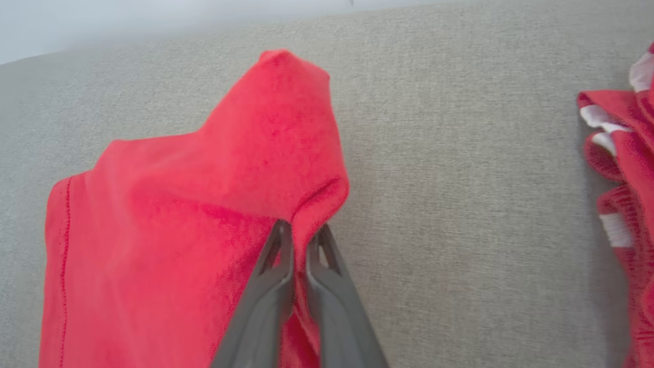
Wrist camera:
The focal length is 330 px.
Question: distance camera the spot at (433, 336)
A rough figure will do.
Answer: 16 cm

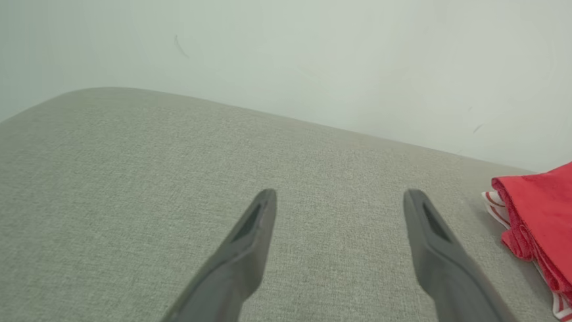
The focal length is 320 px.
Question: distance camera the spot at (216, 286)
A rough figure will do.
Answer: 8 cm

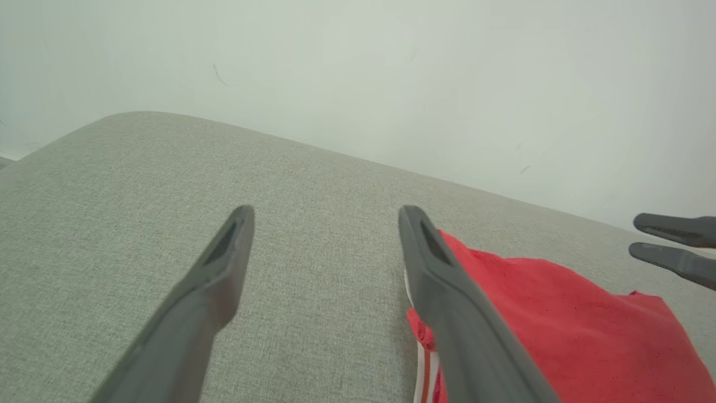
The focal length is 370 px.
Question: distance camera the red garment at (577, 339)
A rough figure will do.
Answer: 23 cm

